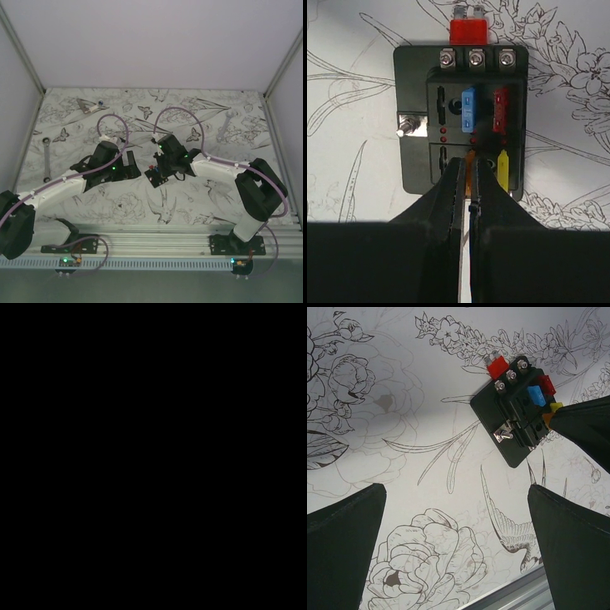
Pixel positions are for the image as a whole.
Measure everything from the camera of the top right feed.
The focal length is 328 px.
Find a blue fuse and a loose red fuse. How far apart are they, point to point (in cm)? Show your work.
Blue fuse: at (469, 110), depth ≈ 14.8 cm
Loose red fuse: at (468, 31), depth ≈ 16.5 cm
Difference in the image plane ≈ 4.1 cm
Depth difference = 16.5 − 14.8 = 1.7 cm
Straight-line distance = √(difference in the image plane² + depth difference²) = √(4.1² + 1.7²) = 4.4 cm
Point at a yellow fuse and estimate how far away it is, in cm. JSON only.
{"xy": [502, 169], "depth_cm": 16.0}
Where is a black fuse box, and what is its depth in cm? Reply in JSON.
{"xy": [415, 92], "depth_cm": 17.7}
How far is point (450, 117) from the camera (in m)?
0.16
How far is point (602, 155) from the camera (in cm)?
17.2
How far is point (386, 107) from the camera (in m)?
0.19
